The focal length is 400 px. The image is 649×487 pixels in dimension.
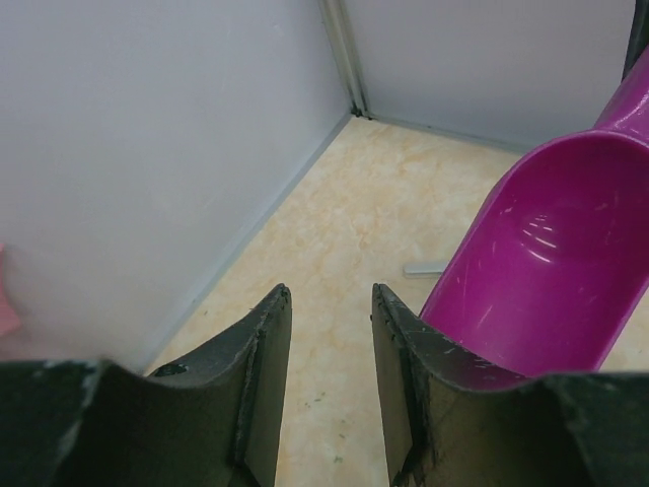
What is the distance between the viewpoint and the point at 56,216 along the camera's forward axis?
1.467 feet

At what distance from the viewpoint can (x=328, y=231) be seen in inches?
24.57

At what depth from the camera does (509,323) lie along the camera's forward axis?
14.5 centimetres

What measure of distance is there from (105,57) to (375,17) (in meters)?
0.403

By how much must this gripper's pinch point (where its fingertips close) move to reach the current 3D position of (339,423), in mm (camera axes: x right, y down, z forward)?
(10, 191, 314)

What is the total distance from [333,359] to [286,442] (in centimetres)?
11.1

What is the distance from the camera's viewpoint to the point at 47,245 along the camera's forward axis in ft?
1.476

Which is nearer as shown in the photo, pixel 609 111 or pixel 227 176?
pixel 609 111

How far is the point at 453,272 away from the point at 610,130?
67 millimetres

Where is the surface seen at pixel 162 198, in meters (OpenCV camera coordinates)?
(-0.230, -0.063, 0.545)

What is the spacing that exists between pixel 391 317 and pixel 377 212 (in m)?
0.515

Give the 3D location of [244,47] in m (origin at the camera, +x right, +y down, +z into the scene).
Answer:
(-0.121, -0.281, 0.562)

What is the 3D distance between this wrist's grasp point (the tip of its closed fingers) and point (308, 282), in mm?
436

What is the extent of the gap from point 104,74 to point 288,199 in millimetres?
328

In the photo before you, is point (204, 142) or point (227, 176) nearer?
point (204, 142)

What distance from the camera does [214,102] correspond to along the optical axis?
0.555 metres

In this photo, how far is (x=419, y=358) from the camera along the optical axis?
0.080m

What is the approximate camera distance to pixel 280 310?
118 mm

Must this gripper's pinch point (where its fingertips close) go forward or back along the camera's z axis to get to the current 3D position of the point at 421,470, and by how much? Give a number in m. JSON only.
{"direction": "back", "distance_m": 0.076}

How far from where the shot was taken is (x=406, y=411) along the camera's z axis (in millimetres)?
80

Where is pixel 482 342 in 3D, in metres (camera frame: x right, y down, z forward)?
(0.055, 0.036, 0.143)

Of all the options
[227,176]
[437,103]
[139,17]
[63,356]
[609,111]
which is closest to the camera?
[609,111]

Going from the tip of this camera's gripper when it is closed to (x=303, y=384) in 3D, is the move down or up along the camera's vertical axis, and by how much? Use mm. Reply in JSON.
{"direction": "down", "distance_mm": 158}

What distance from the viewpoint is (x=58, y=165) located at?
0.431 m

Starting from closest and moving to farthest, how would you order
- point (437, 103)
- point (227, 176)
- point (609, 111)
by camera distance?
point (609, 111), point (227, 176), point (437, 103)

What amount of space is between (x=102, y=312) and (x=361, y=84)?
1.914ft

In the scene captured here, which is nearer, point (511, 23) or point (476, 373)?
point (476, 373)
